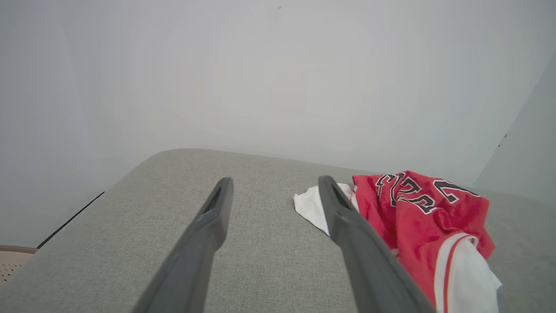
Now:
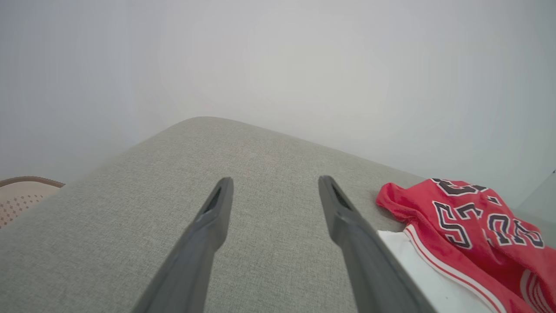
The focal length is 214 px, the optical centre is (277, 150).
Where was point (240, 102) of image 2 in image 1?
[204, 129]
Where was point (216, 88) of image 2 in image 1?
[177, 118]
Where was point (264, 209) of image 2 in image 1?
[242, 244]
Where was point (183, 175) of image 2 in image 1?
[155, 224]
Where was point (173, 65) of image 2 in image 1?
[129, 101]
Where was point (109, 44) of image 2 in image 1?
[54, 89]
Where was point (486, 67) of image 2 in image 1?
[425, 66]
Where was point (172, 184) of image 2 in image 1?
[144, 237]
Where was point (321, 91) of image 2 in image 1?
[282, 107]
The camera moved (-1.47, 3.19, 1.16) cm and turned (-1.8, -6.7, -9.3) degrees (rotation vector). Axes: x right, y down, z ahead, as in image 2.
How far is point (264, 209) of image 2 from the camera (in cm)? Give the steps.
In image 1: (242, 244)
Lens distortion: small
Corrected for the turn = (242, 244) rotated by (1.8, 6.7, 9.3) degrees = (254, 230)
Disparity in y = 230 - 209 = 21 px
Pixels from centre = 230 - 150 = 80 px
Depth = (focal length · move down - pixels from centre · move ahead) / disparity = (214 · 3.19 - 80 · 1.16) / 21 = (682.66 - 92.8) / 21 = 589.86 / 21 = 28.1 cm
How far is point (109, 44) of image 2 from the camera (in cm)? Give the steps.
In image 1: (54, 89)
Lens distortion: too large to triangulate
Depth ≈ 58.5 cm
